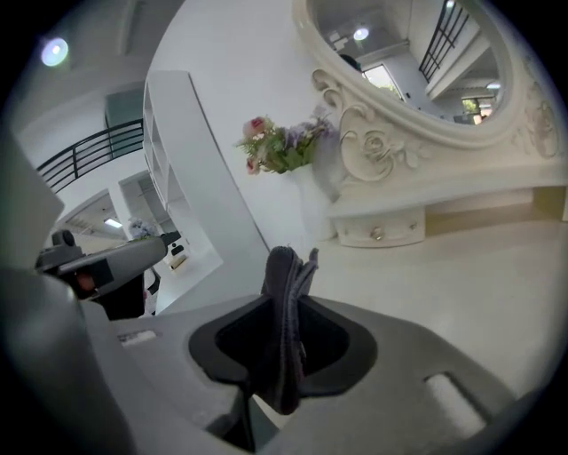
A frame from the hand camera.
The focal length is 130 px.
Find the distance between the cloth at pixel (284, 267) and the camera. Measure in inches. 4.3in
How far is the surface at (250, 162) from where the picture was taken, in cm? 30.2cm
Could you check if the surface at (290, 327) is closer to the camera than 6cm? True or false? false
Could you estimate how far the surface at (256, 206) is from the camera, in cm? 64.2cm
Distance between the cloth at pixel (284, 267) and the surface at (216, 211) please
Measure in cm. 56.4cm
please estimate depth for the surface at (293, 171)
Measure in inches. 12.7in
